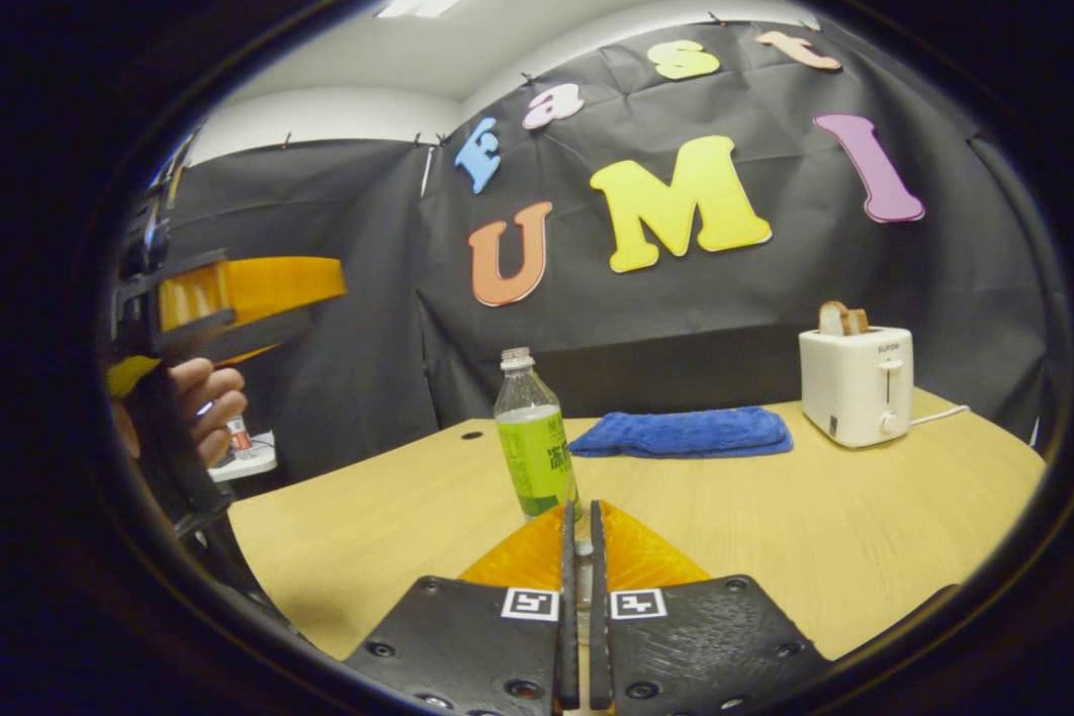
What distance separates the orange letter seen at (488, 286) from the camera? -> Its depth is about 87.6 centimeters.
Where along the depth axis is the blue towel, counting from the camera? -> The depth is 42.8 centimeters.
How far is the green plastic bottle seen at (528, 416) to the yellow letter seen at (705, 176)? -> My estimate is 63.8 centimeters.
